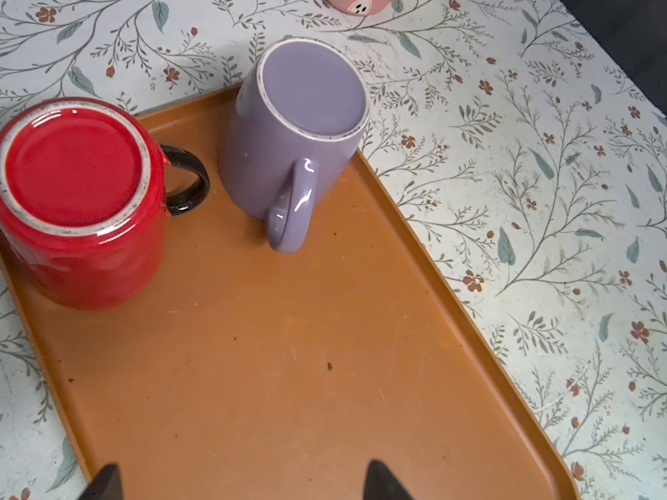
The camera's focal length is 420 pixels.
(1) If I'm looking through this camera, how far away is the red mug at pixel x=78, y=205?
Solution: 17.2 cm.
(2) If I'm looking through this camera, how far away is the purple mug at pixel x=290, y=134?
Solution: 23.6 cm.
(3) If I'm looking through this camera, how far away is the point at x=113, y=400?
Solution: 22.2 cm.
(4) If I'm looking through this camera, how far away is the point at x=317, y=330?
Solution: 29.3 cm.
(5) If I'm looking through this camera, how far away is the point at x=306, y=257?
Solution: 30.9 cm.
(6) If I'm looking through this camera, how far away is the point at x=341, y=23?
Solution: 41.9 cm.
